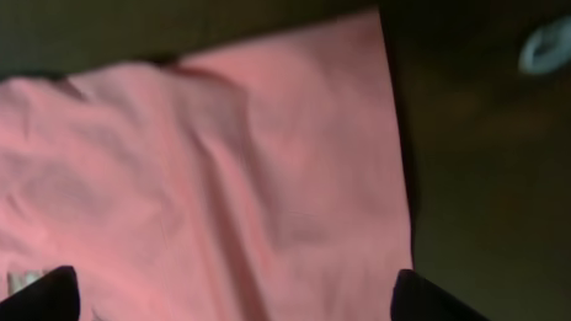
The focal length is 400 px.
How far does the pink garment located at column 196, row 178 sit from the gripper fingertips in inches? Answer in JSON. -> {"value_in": 6.4}
